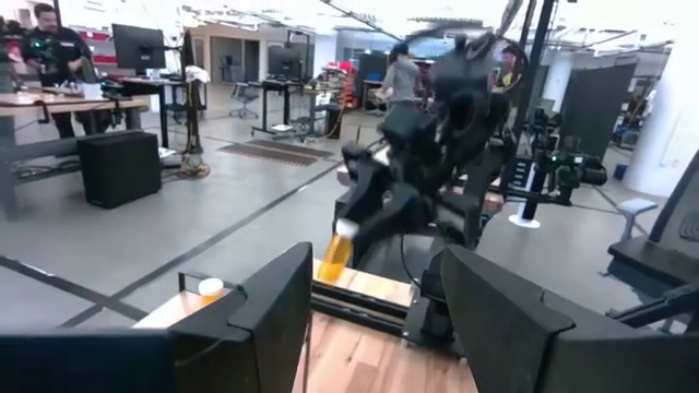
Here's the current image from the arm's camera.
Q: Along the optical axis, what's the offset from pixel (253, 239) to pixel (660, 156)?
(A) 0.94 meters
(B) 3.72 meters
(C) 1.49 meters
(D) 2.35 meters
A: C
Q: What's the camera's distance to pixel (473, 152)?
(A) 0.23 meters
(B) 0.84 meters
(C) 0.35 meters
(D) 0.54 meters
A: C
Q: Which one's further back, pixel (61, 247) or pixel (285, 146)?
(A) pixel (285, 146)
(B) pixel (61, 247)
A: A
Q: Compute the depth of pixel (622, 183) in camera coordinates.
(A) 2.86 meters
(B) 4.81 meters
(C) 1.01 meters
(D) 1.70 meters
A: B
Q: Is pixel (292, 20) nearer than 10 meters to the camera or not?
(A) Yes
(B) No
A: A
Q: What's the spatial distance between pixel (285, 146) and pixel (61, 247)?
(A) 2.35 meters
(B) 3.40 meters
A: B
